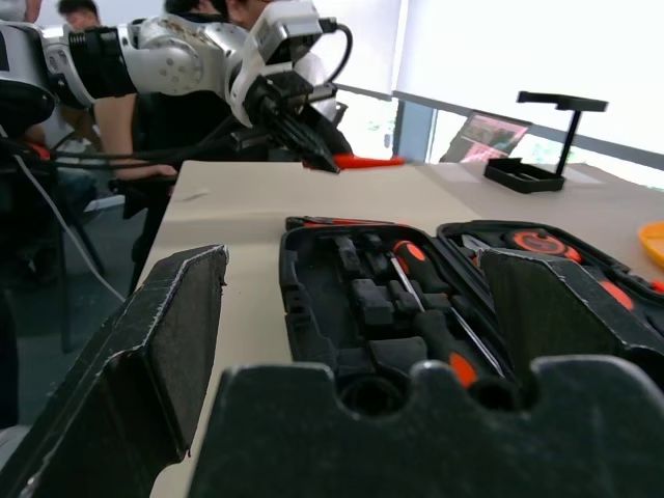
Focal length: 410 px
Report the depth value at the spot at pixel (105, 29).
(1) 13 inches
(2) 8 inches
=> 1
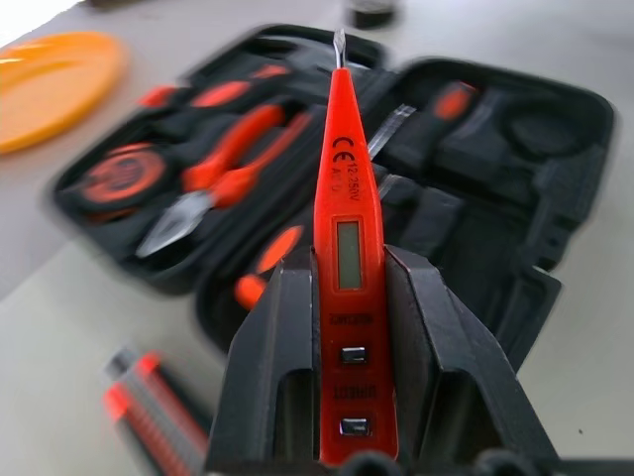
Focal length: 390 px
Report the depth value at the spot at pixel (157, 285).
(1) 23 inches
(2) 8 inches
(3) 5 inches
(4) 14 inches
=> 2
